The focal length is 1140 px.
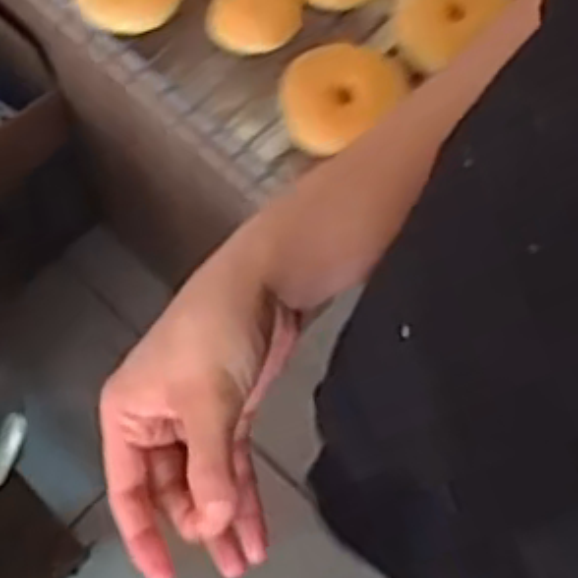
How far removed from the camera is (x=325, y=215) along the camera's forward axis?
0.452 meters

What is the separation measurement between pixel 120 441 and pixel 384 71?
298mm

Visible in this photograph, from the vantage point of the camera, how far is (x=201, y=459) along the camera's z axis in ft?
1.404

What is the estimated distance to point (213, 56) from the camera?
706mm

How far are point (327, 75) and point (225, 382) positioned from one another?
0.270 m

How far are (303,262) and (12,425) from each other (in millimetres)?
609

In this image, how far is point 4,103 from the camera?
1.263 m

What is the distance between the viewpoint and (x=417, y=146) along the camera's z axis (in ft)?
1.499

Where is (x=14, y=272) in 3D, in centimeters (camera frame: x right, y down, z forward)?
(-33.4, -1.9, 136.8)

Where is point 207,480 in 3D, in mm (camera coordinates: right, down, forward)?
(-31, 71, 429)

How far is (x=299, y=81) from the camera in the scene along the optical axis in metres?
0.643

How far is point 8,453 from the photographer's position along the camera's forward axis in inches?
38.99

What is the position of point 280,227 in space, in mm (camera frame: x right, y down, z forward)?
(-4, -24, 449)

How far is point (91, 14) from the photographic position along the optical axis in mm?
660

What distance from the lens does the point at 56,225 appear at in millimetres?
1365
